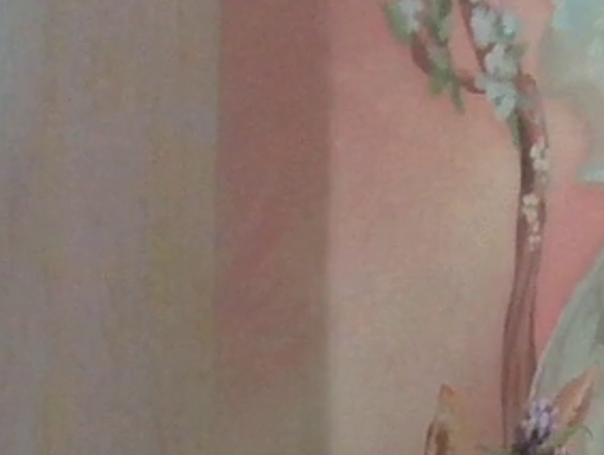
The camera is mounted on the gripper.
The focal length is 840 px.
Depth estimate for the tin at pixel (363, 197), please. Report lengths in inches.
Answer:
2.8in from the camera.
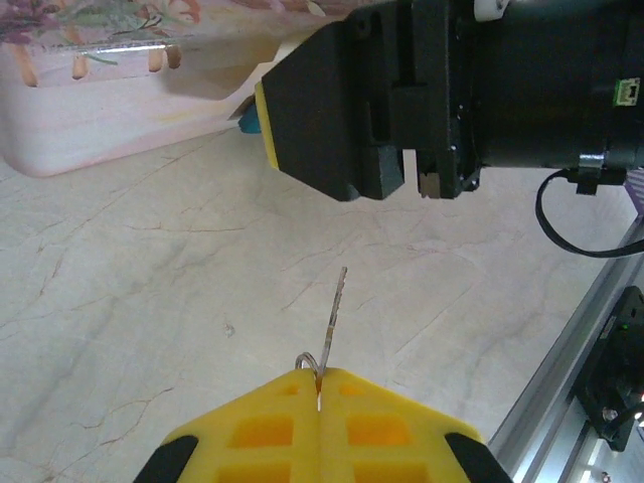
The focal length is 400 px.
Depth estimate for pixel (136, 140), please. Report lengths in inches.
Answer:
7.1in from the camera.
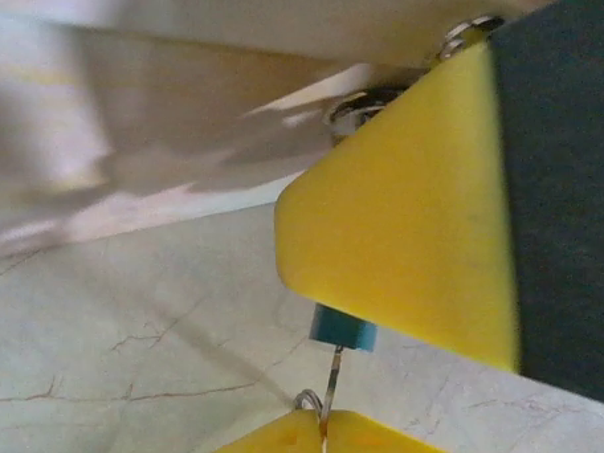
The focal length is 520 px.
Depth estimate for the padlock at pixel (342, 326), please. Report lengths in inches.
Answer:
3.5in from the camera.
